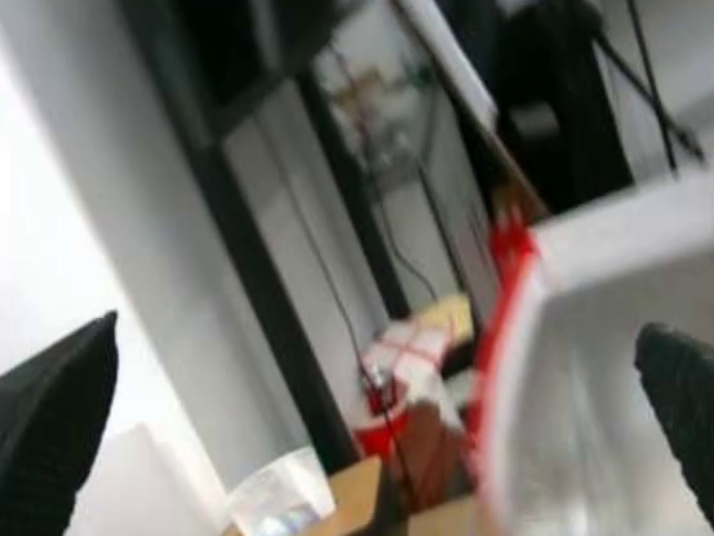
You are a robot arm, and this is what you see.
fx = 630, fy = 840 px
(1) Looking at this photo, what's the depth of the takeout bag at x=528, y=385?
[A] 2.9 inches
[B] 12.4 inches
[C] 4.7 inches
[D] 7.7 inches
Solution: [B]
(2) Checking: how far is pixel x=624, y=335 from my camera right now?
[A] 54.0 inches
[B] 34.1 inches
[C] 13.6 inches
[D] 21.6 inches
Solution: [C]
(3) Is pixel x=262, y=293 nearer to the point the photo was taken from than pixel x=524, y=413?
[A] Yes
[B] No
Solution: [B]
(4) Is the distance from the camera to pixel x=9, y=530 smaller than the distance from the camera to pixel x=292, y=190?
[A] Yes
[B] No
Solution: [A]
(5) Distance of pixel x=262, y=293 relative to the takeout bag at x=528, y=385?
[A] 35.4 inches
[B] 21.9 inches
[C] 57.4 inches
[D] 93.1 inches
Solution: [B]
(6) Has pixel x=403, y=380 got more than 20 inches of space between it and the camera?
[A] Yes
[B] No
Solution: [A]
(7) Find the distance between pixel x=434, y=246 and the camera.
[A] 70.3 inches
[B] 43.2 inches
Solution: [A]
